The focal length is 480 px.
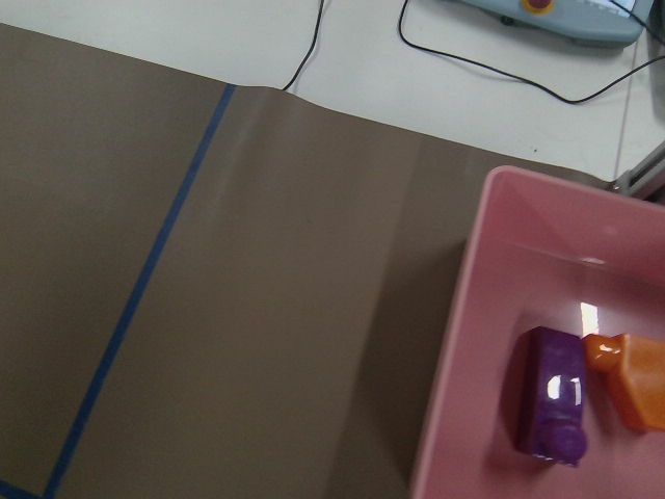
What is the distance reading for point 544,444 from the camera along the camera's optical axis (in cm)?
31.2

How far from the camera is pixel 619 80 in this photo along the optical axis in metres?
0.584

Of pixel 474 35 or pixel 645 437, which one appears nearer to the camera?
pixel 645 437

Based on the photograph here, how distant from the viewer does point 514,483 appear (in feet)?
1.155

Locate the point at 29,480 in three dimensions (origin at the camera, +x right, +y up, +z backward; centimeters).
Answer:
(-23.4, -17.6, -37.0)

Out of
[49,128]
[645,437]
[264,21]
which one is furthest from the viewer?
[264,21]

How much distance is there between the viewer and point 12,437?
382 millimetres

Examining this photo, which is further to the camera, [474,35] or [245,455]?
[474,35]

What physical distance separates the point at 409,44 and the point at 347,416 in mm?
473

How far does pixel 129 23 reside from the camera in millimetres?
659

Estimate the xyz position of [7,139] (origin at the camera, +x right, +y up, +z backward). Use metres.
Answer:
(-0.319, 0.110, -0.471)

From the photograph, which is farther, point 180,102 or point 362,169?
point 180,102

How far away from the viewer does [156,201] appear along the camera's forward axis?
0.442 m

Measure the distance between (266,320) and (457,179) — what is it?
0.211 meters

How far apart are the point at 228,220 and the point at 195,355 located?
0.394ft

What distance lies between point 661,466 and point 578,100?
0.412 m

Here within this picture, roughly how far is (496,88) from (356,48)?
0.183 m

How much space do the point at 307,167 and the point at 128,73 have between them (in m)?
0.217

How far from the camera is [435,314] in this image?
1.295 ft

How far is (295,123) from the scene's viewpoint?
0.465 metres

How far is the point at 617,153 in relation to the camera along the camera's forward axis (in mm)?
554

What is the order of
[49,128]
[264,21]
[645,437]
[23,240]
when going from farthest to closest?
[264,21]
[49,128]
[23,240]
[645,437]

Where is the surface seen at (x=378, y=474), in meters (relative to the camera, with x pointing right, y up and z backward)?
(0.034, -0.165, -0.359)
